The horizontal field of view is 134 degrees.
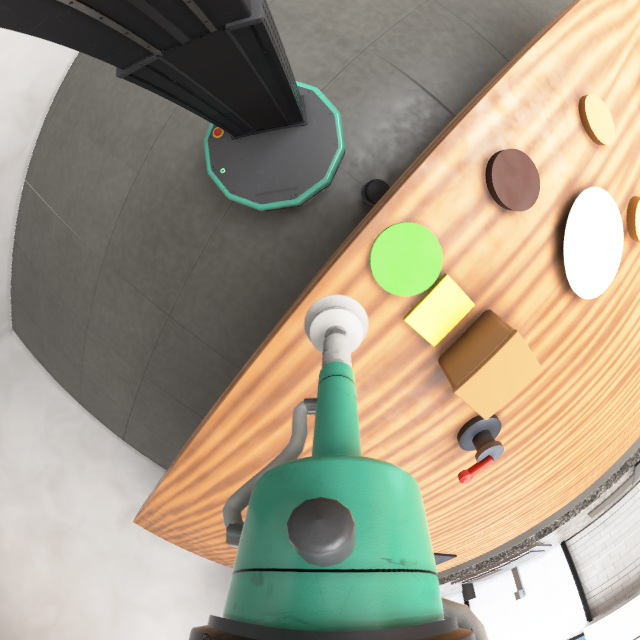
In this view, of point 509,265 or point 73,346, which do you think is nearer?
point 509,265

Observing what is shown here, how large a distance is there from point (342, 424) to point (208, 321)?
149.7 centimetres

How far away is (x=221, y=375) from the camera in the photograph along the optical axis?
1598 mm

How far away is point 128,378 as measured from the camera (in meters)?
1.689

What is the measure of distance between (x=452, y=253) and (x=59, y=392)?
329.8 cm

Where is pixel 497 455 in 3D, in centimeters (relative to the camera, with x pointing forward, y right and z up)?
(41.0, 34.7, -26.5)

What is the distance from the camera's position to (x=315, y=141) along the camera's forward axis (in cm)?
84.8

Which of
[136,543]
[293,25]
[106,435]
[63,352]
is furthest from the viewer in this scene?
[106,435]

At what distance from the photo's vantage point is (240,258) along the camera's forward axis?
1296 mm

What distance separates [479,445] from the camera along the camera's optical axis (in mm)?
429

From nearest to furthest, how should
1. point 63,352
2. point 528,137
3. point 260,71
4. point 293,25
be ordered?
point 528,137, point 260,71, point 293,25, point 63,352

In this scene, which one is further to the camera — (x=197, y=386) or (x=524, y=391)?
(x=197, y=386)

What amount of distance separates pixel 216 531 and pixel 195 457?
53.4 cm

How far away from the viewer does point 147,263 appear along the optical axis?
4.334 ft

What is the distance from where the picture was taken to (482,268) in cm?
34.3

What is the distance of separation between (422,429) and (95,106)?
2250mm

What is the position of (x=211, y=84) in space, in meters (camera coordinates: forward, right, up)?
(0.408, -0.238, 0.516)

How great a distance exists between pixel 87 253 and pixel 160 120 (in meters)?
0.972

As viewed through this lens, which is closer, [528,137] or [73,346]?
[528,137]

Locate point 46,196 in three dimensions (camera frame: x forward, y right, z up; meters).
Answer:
(1.119, -1.995, 0.901)

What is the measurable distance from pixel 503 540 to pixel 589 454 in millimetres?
699

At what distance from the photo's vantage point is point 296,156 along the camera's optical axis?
2.869ft

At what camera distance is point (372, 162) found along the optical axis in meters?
1.079
